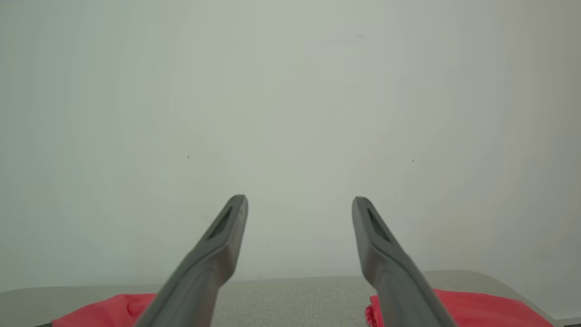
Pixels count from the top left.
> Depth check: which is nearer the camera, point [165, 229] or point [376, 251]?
Point [376, 251].
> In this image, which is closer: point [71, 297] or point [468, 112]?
Point [71, 297].
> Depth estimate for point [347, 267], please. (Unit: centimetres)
About 68.4 cm.
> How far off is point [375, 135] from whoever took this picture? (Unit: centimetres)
About 64.0 cm.
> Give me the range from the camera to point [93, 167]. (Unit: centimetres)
About 70.5 cm.
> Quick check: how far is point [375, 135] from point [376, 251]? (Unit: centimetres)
About 59.6 cm.
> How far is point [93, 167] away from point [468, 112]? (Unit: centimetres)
About 94.4 cm.
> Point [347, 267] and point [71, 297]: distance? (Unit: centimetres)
About 58.0 cm.
